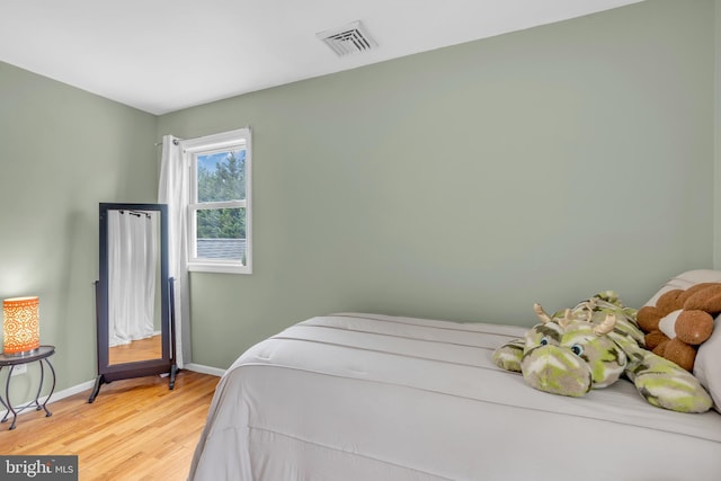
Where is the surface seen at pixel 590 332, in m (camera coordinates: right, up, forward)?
(0.84, -0.34, 1.21)

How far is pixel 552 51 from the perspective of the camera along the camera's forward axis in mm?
2021

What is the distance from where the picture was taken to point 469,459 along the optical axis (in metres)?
1.02

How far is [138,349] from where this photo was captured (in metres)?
2.95

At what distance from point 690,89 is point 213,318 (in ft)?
12.3

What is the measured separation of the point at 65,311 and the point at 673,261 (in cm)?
430

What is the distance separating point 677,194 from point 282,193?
2.59 meters

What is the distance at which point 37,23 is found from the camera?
2012mm

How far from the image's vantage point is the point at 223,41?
2213mm

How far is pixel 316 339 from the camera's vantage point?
1.68 metres

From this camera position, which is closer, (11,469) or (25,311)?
(11,469)

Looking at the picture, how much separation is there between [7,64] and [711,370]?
4253 mm

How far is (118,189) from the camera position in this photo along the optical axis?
3.18 meters

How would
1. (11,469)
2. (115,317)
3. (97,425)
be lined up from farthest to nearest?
(115,317) > (97,425) > (11,469)

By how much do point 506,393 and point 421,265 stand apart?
1.27 m

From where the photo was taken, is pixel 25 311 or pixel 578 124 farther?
pixel 25 311

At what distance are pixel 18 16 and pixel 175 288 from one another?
7.05 ft

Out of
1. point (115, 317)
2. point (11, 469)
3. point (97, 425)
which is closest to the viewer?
point (11, 469)

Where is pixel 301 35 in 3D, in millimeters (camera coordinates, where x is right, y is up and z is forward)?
(-384, 1333, 2162)

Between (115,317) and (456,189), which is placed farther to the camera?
(115,317)

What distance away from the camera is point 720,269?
164cm

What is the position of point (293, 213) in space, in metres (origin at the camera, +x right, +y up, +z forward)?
(-0.56, 0.23, 2.79)

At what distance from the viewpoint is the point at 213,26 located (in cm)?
206
